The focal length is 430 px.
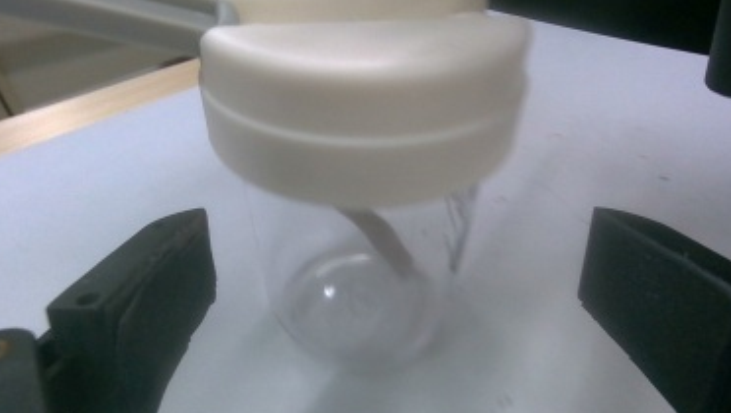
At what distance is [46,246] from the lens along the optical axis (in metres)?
0.191

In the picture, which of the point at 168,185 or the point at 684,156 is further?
the point at 684,156

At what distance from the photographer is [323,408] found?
0.461ft

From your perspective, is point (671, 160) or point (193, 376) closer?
point (193, 376)

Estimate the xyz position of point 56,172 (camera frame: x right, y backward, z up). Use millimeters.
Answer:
(-177, -235, 20)

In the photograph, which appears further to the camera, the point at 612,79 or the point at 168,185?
the point at 612,79

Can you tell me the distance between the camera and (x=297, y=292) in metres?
0.177

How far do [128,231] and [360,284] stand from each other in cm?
11.6

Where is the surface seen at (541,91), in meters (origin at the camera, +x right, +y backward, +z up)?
(0.134, -0.327, 0.088)

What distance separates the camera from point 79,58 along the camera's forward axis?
3.882 feet

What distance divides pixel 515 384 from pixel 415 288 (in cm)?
5.2

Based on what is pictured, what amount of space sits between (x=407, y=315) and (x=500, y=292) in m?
0.041

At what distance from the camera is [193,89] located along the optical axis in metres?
0.320

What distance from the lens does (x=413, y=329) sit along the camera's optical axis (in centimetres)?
16.4

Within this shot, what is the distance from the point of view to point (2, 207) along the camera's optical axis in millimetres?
211

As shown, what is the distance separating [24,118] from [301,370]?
12.89 inches

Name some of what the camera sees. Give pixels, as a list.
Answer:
- wide white lid (360, 93)
- clear jar (360, 290)

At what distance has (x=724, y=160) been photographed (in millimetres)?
259
